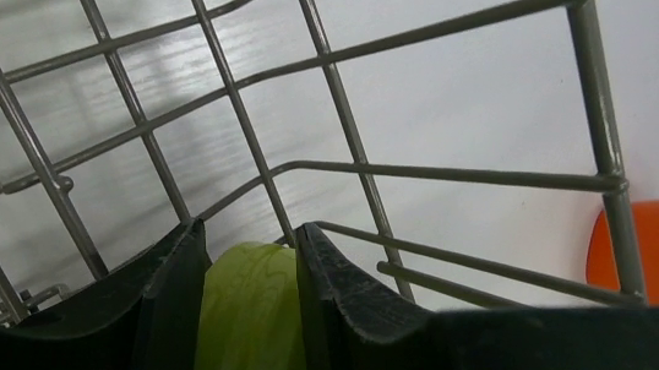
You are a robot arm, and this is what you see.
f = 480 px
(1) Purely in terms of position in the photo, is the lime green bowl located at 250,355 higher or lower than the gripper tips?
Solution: lower
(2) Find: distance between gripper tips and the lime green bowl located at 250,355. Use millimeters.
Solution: 39
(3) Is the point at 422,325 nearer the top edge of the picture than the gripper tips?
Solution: no
